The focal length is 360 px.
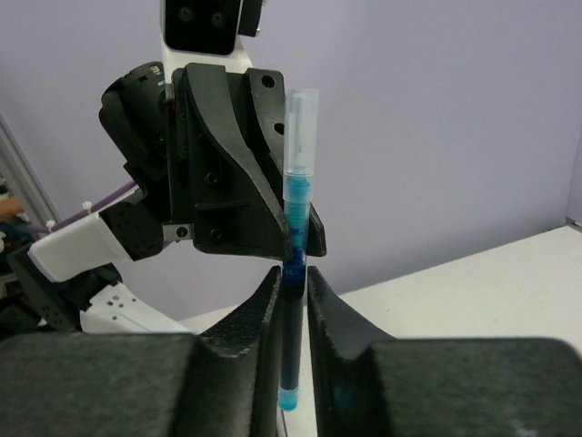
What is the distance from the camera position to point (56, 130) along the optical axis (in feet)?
1.83

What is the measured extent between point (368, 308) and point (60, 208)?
1.928ft

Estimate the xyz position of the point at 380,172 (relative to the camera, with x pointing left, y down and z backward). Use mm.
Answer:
(-161, -101, -700)

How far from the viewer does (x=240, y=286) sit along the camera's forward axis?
753 millimetres

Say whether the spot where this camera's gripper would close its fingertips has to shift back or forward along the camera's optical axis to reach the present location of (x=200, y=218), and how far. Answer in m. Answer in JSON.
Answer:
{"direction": "forward", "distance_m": 0.039}

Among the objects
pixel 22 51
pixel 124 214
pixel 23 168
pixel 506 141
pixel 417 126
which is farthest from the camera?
pixel 506 141

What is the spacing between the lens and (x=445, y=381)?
3.2 centimetres

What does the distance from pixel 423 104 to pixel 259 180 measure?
23.48 inches

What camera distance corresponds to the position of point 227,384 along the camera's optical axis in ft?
0.15

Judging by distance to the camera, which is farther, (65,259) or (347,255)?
(347,255)

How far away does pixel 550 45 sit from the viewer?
65.7cm

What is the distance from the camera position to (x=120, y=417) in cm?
3.0

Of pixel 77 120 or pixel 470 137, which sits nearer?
pixel 77 120

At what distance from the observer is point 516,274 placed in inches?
27.51

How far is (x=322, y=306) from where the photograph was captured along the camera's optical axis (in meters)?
0.10

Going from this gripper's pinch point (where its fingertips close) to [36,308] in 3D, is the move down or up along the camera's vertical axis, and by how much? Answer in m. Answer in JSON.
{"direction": "down", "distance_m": 0.091}

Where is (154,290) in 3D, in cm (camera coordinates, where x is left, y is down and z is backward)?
(29.0, 13.4, -71.7)

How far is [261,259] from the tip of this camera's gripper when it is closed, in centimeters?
59.2

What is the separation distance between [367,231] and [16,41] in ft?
2.16

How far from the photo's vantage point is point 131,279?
2.286 feet

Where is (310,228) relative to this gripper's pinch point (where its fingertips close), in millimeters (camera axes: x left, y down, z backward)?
(-6, -16, 10)

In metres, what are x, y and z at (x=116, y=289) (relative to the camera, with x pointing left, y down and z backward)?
(0.242, 0.088, -0.475)

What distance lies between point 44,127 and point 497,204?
88.3 cm

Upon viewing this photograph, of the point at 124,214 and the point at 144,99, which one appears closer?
the point at 144,99

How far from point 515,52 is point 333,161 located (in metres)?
0.39

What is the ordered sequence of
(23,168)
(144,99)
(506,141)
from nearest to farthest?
(144,99) → (23,168) → (506,141)

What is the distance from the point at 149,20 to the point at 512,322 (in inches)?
29.53
